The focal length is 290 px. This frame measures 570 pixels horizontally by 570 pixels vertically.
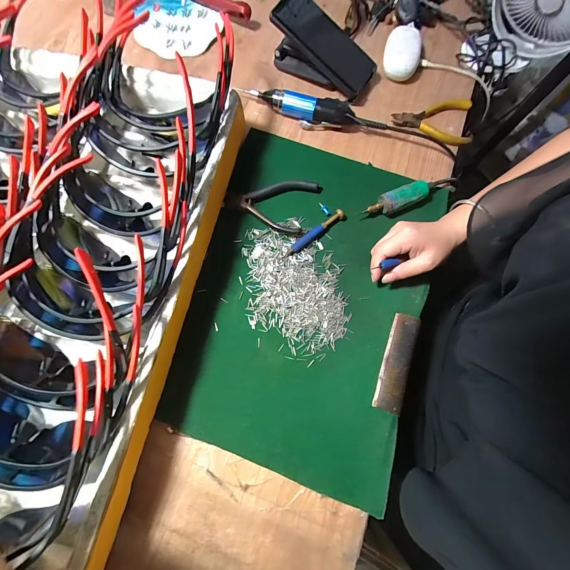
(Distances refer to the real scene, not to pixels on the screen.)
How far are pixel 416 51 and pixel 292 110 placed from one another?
0.770 feet

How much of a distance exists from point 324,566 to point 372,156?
515 millimetres

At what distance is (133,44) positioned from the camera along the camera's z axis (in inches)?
19.05

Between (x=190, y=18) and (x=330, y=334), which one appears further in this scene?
(x=190, y=18)

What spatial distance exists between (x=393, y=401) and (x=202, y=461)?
22.8 cm

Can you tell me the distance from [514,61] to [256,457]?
2.335 ft

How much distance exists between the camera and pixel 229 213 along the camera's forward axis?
40.1 centimetres

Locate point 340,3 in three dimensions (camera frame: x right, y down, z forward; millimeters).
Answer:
(107, -548, 561)

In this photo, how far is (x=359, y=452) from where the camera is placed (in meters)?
0.325

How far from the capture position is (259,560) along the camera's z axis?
11.87 inches

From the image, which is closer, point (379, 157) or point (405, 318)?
point (405, 318)

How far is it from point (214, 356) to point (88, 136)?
0.298 m

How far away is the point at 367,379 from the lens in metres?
0.348

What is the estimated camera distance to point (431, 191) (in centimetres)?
41.7

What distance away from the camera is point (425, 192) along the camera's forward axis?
39.3 centimetres

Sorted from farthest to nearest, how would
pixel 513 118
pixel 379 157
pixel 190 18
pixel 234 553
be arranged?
pixel 513 118 → pixel 190 18 → pixel 379 157 → pixel 234 553

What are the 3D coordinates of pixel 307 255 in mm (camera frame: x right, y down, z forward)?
(31, -39, 387)

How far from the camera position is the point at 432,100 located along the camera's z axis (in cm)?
47.0

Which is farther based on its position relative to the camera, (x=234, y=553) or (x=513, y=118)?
(x=513, y=118)

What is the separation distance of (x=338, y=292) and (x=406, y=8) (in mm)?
517

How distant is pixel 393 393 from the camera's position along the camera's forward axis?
1.117ft

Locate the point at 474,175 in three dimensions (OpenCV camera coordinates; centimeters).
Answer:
(85.9, -49.8, 131.0)

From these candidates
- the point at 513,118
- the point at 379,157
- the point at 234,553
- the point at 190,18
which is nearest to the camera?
the point at 234,553
